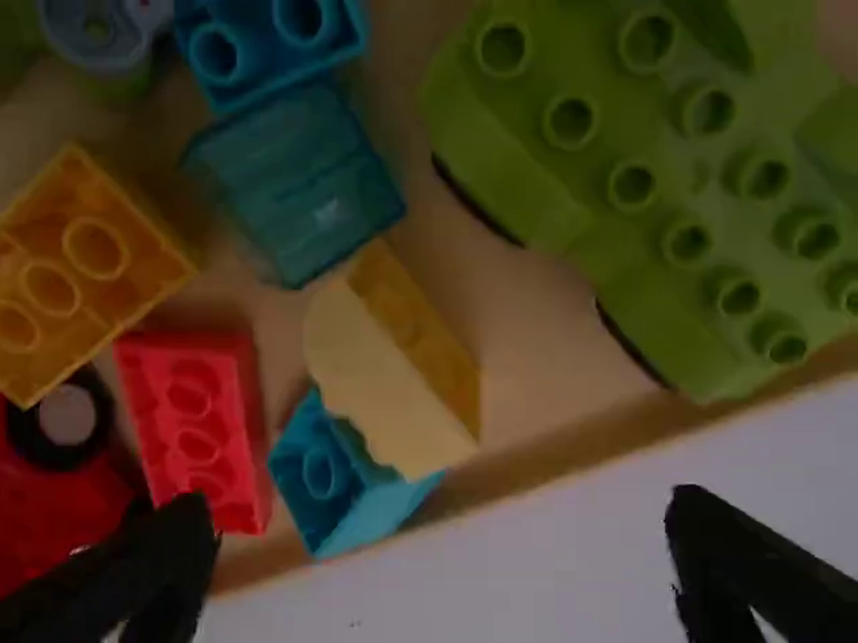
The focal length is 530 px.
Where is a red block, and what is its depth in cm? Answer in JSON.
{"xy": [189, 382], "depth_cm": 13.2}
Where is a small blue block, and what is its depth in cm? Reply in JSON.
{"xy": [346, 501], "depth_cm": 13.4}
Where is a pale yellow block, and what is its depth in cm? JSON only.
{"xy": [392, 371], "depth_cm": 10.4}
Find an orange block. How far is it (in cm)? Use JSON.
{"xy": [90, 261], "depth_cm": 10.8}
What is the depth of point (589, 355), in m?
0.14
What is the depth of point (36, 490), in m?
0.14
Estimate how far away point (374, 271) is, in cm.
10.9
